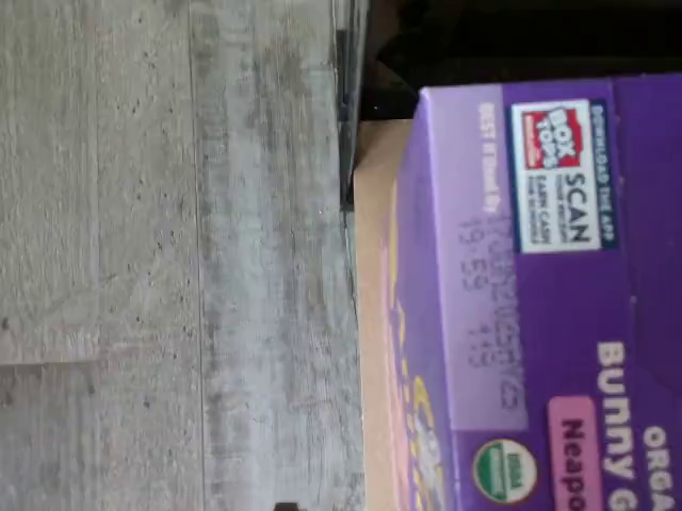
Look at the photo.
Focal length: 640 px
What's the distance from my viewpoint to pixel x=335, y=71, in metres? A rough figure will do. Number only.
0.39
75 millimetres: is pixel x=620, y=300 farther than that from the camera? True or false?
true
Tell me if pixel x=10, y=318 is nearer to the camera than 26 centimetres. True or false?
false
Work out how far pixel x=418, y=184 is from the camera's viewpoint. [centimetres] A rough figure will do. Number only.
12
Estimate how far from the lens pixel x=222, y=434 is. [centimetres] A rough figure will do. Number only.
37
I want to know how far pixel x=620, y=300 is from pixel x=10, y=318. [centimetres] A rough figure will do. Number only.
36
